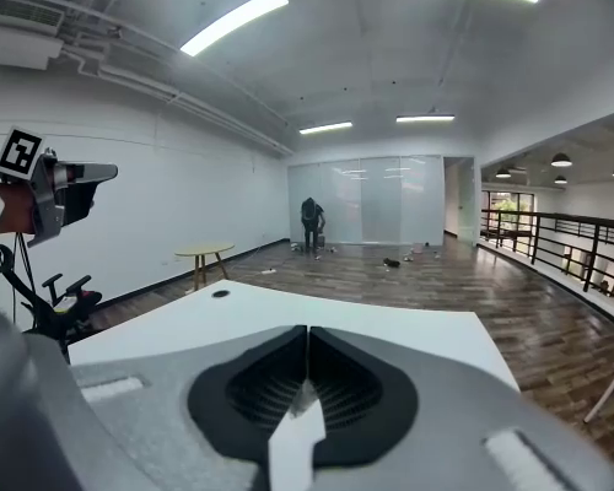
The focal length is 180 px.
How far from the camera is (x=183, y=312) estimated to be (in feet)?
1.445

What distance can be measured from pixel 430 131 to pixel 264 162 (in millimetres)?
3970

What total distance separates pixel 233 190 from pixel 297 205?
6.308ft

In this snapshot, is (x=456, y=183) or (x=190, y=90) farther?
(x=456, y=183)

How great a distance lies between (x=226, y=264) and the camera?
3.266 m

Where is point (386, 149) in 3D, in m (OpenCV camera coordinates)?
(1.843, -2.248, 3.821)

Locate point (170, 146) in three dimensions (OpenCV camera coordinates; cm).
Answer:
(-200.0, -142.5, 215.3)

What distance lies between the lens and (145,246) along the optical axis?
2.007m

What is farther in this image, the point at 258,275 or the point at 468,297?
the point at 258,275

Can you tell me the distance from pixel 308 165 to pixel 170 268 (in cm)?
389.3

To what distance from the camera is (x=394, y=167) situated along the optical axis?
385.2cm

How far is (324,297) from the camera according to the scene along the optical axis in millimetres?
2011

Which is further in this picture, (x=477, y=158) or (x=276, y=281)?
(x=477, y=158)

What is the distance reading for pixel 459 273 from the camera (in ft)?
7.308

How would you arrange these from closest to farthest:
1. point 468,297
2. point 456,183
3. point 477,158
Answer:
1. point 468,297
2. point 477,158
3. point 456,183

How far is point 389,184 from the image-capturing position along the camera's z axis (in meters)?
3.979

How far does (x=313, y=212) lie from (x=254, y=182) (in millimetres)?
1507

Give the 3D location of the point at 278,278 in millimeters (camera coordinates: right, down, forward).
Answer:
(-409, 463, 2593)

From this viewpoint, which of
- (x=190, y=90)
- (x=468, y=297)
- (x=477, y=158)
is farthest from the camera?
(x=477, y=158)

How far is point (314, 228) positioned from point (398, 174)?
7.625 feet

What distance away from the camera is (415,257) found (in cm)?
313.0

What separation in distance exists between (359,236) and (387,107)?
310.5 cm

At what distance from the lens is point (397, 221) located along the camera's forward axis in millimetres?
4076
